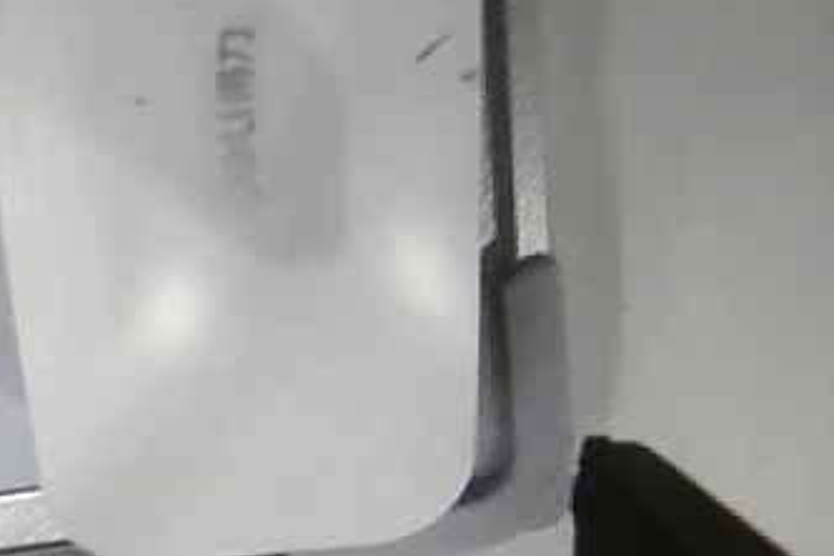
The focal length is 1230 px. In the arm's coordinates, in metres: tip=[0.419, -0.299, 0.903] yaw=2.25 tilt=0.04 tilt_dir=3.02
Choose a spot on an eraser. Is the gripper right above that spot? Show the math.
Eraser: at (236, 141)
Where the gripper would land: (213, 343)
Error right in the image ≈ 0.003 m
Error up in the image ≈ 0.027 m
Image right, in the arm's axes = (cos(yaw), sin(yaw)) = (cos(2.25), sin(2.25)) = (-0.628, 0.778)
Image up, in the arm's axes = (-sin(yaw), cos(yaw)) = (-0.778, -0.628)
Move = error right * image right + error up * image up = 0.003 * (-0.628, 0.778) + 0.027 * (-0.778, -0.628) = (-0.023, -0.015) m
Goal = tip + move = (0.419, -0.299) + (-0.023, -0.015) = (0.396, -0.314) m
Length of the move = sqrt((-0.023)^2 + (-0.015)^2) = 0.027 m
Lined up (within 0.02 m)? 0.027 >= 0.02, so no
